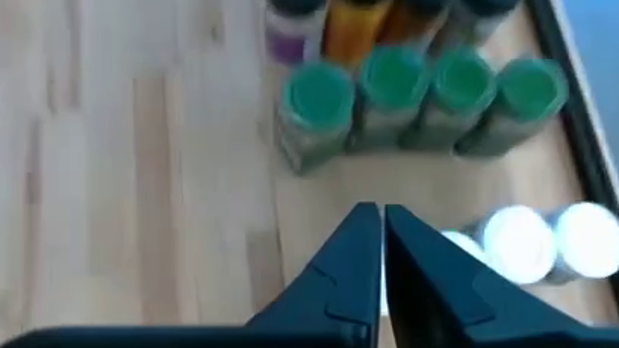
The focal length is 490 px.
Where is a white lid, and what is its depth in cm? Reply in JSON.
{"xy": [516, 236], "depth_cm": 28.8}
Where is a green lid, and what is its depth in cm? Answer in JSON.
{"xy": [533, 90], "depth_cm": 31.9}
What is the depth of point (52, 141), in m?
0.42
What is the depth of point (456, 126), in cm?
33.5
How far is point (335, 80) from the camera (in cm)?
30.5
